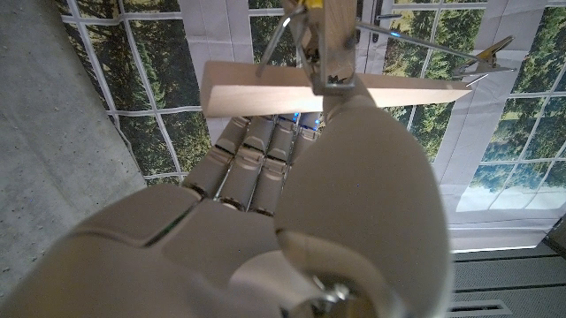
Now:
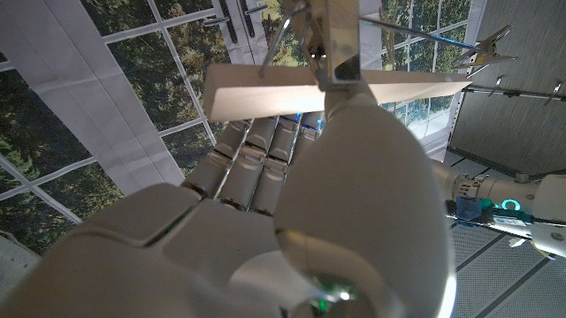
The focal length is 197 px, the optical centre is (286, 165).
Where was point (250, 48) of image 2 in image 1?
[367, 52]
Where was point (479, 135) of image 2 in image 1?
out of view
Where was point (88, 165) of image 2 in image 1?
[197, 112]
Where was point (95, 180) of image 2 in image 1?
[197, 126]
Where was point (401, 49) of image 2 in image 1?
[536, 100]
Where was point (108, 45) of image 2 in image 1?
[250, 17]
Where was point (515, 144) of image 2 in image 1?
out of view
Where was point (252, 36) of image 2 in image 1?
[374, 41]
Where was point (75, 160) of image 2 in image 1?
[190, 104]
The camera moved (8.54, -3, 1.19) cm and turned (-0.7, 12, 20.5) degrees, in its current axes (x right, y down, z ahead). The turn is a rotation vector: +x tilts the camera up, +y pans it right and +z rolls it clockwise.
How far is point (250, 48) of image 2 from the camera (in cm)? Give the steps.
In image 1: (367, 52)
Lens distortion: small, but non-square pixels can throw off triangulation
Estimated depth ≈ 49.9 cm
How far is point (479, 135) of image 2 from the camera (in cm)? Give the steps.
In image 1: out of view, so can't triangulate
Estimated depth ≈ 170.9 cm
